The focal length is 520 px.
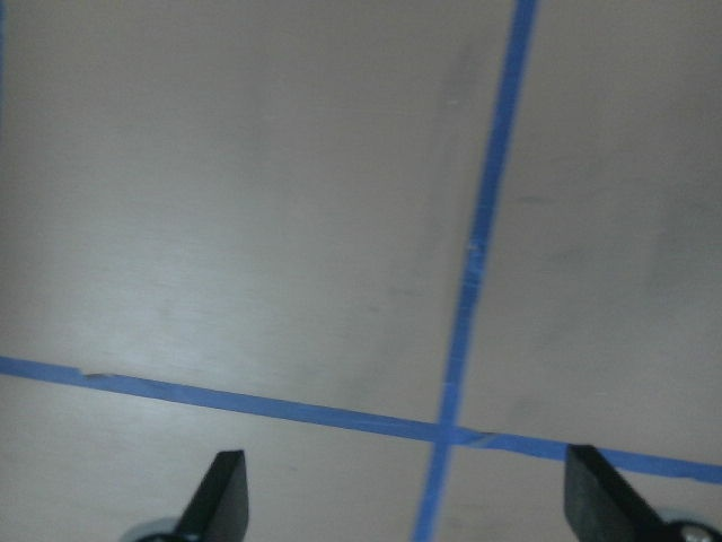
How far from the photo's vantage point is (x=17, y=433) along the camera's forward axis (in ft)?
0.923

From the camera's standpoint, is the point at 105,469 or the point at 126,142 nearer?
the point at 126,142

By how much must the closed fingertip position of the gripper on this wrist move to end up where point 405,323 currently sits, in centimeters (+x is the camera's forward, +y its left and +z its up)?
(9.6, -0.9, 3.2)

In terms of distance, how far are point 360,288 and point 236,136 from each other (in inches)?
3.66

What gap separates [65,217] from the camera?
259 mm

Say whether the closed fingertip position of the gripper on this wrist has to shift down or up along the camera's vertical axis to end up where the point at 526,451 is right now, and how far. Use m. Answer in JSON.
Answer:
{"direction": "down", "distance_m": 0.033}

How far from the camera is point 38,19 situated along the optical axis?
24.4cm

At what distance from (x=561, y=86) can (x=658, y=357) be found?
0.444 feet

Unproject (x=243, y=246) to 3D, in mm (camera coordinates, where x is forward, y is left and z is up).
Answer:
(256, 59, 12)

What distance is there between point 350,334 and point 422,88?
0.121 metres

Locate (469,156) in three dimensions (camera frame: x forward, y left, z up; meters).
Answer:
(0.241, -0.049, 0.053)

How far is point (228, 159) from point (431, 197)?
0.320 feet

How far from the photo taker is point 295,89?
0.792 feet

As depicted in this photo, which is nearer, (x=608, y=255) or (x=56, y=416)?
(x=608, y=255)

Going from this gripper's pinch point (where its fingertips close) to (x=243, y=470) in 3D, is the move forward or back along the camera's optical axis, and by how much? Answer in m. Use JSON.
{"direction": "back", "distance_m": 0.019}

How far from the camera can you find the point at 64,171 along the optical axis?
0.256 metres

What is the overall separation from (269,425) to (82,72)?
19.4 cm

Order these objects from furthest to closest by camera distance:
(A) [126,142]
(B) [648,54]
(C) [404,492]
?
(C) [404,492] > (A) [126,142] > (B) [648,54]

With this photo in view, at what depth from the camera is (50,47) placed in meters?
0.246

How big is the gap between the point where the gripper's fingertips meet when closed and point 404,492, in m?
0.125

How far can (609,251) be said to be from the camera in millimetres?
244

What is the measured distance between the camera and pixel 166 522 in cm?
28.4

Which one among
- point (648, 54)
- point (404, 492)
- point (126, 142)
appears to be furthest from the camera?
point (404, 492)

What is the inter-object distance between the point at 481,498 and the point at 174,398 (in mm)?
166

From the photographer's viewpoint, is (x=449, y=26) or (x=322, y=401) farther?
(x=322, y=401)

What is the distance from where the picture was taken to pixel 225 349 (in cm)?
26.5

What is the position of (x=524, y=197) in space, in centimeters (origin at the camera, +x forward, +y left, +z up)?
(24.2, -7.4, 3.4)
